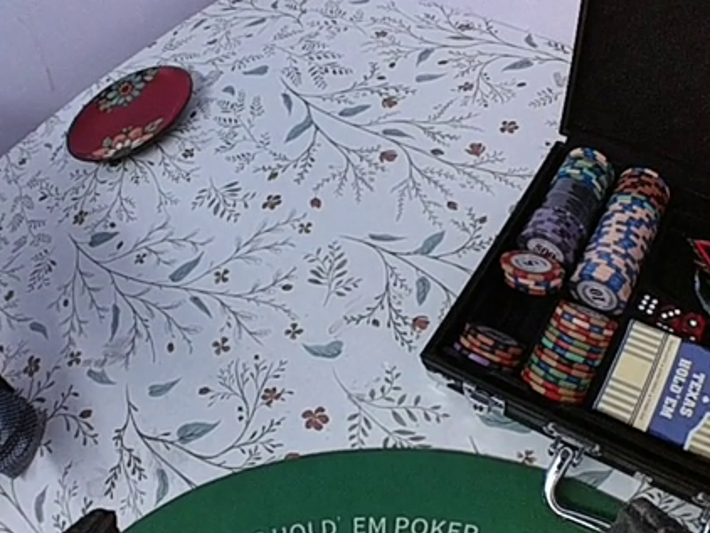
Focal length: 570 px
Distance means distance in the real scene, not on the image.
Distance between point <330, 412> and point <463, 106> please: 11.8 inches
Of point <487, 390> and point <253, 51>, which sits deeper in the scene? point <253, 51>
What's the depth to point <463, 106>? 19.7 inches
